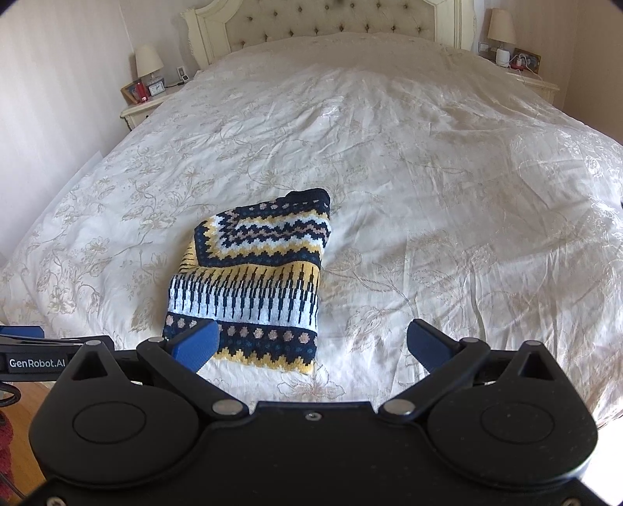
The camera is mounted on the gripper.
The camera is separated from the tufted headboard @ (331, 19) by 1.300 meters.
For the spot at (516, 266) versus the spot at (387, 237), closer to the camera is the spot at (516, 266).
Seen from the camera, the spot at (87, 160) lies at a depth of 1.318 meters.
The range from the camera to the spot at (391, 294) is 0.346 meters.
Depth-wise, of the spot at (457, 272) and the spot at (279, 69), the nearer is the spot at (457, 272).
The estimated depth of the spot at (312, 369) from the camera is 0.313 meters.
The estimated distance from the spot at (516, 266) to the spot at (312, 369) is 0.281 meters.
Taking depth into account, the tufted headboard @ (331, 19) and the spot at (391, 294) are 1.733 meters apart.
